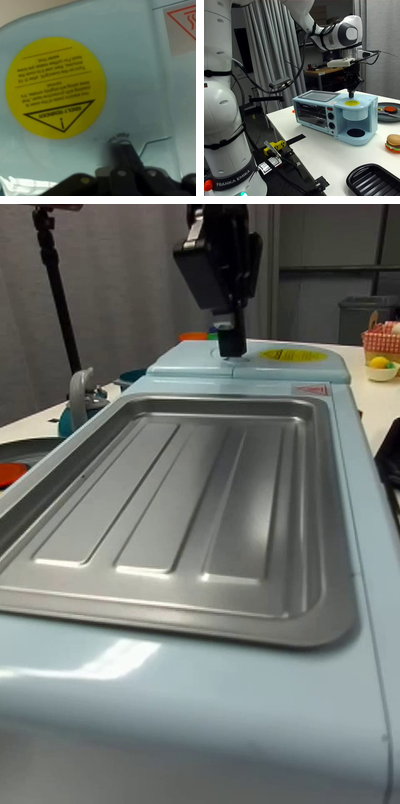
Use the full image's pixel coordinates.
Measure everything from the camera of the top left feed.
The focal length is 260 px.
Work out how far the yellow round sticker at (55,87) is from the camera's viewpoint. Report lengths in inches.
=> 6.7 in
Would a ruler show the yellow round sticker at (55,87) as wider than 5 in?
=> no
